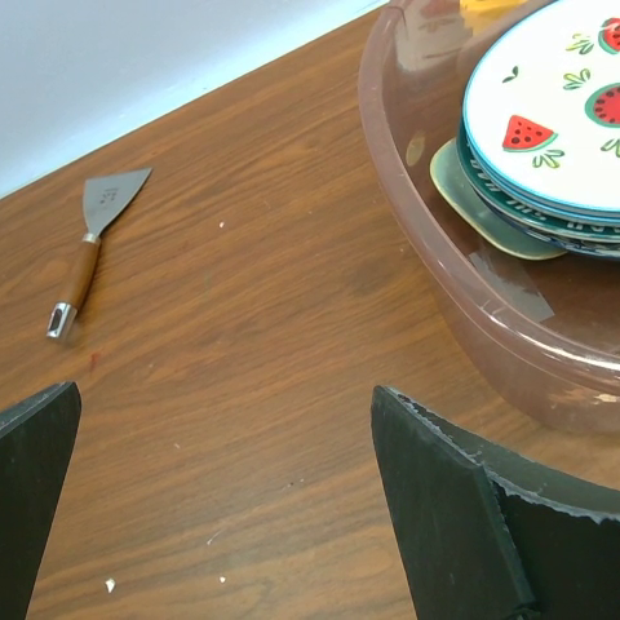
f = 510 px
From the camera's view, the hand is located, with respect to the fruit-marked plate at (559, 100), on the left.
Best lateral move for the gripper to line up with the plastic bin at (594, 319): right.
the on-screen vertical direction for getting the plastic bin at (594, 319) to the fruit-marked plate at (559, 100) is up
